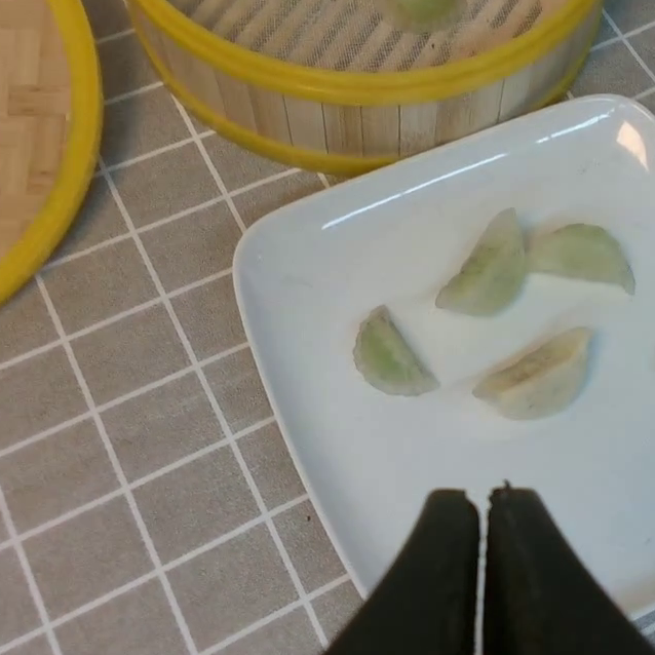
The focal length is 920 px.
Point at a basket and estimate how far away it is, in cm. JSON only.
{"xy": [331, 94], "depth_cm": 41.3}
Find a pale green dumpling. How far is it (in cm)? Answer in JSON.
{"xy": [482, 290], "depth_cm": 43.0}
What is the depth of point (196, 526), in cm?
39.6
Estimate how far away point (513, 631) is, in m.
0.087
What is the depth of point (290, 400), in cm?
40.8
